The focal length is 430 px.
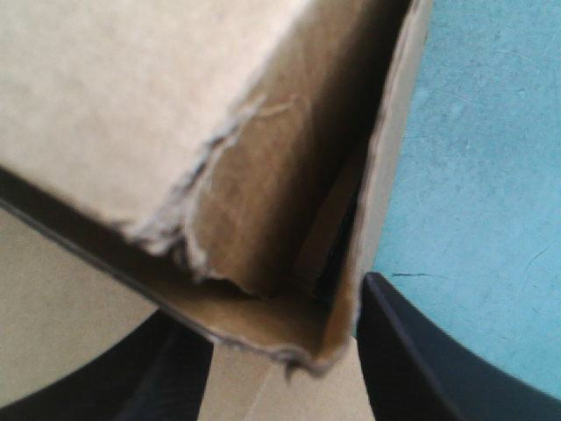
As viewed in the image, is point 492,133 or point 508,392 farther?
point 492,133

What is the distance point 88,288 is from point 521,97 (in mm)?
271

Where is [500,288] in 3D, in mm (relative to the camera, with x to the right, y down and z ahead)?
(113, 50, 223)

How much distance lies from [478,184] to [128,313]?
209mm

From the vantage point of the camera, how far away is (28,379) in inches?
9.84

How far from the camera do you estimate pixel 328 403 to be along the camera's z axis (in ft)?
0.73

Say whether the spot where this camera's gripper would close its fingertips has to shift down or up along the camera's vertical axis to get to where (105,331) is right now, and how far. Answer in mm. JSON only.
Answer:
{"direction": "down", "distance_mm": 49}

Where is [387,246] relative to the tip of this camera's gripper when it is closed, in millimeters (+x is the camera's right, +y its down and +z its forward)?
(57, -1, 114)

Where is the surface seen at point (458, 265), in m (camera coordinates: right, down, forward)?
(0.094, 0.040, 0.229)

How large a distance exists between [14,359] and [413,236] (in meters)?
0.24

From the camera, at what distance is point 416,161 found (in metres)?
0.25

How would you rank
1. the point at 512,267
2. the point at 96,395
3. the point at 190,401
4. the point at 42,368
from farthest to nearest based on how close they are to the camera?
the point at 42,368, the point at 512,267, the point at 190,401, the point at 96,395

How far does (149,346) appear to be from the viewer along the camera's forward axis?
8.2 centimetres

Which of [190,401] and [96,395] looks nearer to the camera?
[96,395]

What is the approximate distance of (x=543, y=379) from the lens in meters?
0.21

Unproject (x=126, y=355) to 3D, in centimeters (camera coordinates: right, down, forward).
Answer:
(-2.7, 3.0, 7.8)

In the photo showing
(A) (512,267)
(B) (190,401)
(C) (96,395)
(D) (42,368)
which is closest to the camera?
(C) (96,395)

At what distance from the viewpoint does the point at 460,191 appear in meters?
0.24

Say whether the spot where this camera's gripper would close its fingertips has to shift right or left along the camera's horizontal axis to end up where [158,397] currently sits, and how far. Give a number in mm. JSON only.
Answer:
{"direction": "left", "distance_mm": 21}

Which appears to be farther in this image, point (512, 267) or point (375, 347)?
point (512, 267)

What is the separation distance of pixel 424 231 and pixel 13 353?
0.806 ft

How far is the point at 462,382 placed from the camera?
0.07 metres

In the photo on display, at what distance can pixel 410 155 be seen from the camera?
24.7cm

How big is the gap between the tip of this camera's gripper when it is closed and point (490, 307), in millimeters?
148

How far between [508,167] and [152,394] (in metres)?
0.23

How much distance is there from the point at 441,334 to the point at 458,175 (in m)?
0.17

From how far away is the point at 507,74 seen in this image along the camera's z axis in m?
0.25
